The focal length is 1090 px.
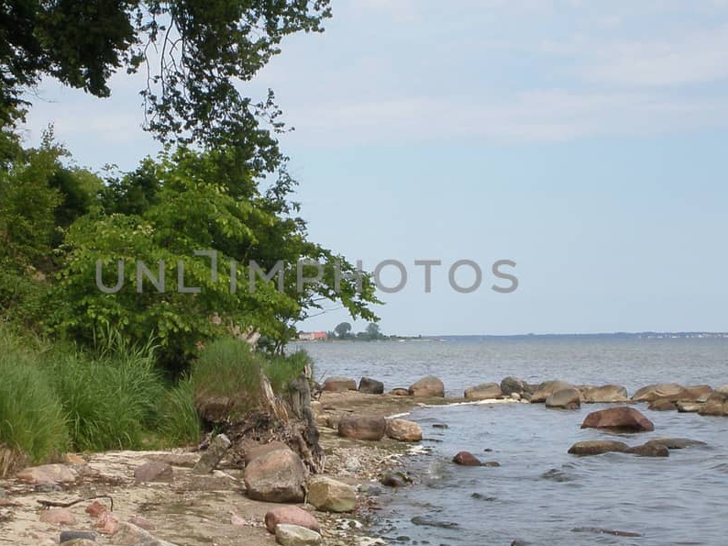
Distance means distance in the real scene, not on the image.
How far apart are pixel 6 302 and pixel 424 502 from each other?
24.3 ft

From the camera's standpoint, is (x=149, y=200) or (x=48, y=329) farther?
(x=149, y=200)

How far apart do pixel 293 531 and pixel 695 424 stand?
2186 cm

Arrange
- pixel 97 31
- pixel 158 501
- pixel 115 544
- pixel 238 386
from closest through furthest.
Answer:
pixel 115 544, pixel 158 501, pixel 238 386, pixel 97 31

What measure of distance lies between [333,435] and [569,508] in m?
9.52

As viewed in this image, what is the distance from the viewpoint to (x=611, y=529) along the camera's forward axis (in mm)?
12921

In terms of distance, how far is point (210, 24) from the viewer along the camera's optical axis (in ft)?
72.8

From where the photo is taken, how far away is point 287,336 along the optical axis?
19.5 m

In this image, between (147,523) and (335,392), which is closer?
(147,523)

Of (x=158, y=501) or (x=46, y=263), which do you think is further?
(x=46, y=263)

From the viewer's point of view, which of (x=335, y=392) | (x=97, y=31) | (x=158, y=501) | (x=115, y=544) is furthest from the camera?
(x=335, y=392)

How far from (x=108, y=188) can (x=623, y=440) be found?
12.4 metres

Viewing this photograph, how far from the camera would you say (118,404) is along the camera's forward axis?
541 inches

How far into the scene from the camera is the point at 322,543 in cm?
1058

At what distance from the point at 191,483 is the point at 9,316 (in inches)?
233

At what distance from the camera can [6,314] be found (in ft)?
54.0

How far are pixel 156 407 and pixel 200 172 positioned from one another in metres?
4.80

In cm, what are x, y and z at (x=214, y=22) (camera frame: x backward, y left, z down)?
(-2192, 306, -509)

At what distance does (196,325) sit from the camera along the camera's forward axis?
16259 millimetres

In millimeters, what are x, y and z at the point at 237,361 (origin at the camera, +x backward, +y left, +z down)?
(-15292, 1793, 1246)

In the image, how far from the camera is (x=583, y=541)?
39.7 feet

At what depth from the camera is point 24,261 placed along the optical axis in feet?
61.4

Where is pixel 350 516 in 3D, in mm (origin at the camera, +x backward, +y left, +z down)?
(-12655, 163, 2830)
